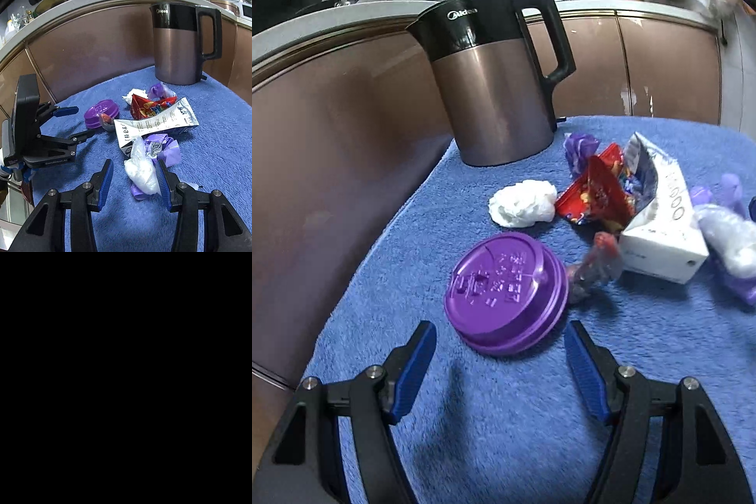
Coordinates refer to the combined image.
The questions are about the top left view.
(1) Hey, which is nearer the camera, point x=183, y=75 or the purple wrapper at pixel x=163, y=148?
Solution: The purple wrapper at pixel x=163, y=148
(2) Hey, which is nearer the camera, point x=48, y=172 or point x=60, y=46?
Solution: Point x=48, y=172
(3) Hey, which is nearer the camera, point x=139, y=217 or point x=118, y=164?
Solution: Point x=139, y=217
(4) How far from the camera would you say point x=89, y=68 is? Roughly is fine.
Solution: Roughly 0.38 m
